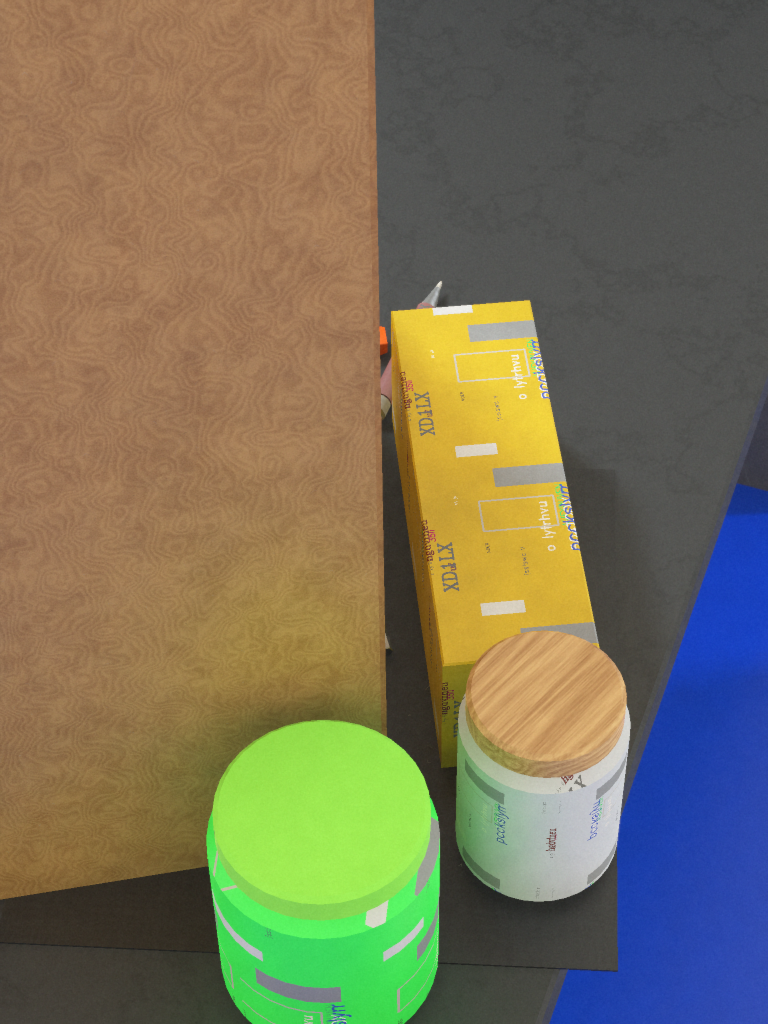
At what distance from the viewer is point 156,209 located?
69.6 cm

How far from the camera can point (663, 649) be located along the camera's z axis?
1.041 m

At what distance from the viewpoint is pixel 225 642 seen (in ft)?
2.819

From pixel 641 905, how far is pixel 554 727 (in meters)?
0.961

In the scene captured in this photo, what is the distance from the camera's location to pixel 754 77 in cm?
129.3

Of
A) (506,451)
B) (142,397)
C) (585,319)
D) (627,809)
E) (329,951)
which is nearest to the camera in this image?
(142,397)

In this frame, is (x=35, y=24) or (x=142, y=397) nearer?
(x=35, y=24)

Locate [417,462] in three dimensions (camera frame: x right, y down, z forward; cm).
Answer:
(1.4, -2.1, 101.4)

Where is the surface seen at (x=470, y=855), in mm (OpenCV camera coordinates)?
(35, 139, 953)

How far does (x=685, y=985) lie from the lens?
1767 mm

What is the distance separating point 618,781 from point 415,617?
0.552ft

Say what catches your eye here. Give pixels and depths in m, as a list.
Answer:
- jar [541, 765]: 0.882 m

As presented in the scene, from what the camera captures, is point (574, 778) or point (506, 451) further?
point (506, 451)

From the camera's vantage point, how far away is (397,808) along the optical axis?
33.70 inches

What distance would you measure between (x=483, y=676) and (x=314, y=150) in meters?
0.278

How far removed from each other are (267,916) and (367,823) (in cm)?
4.9

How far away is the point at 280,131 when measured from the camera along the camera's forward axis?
0.682 m

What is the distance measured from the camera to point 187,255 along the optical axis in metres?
0.712
